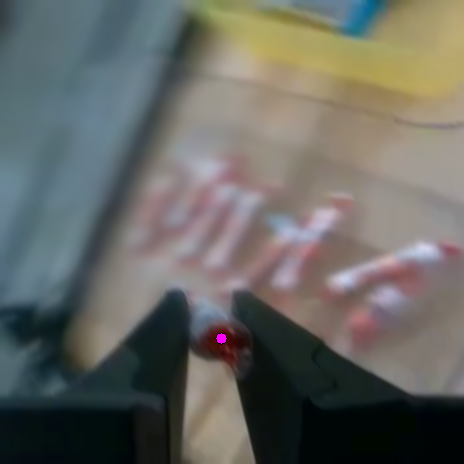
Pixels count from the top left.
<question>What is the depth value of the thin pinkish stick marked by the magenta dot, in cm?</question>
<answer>9 cm.</answer>
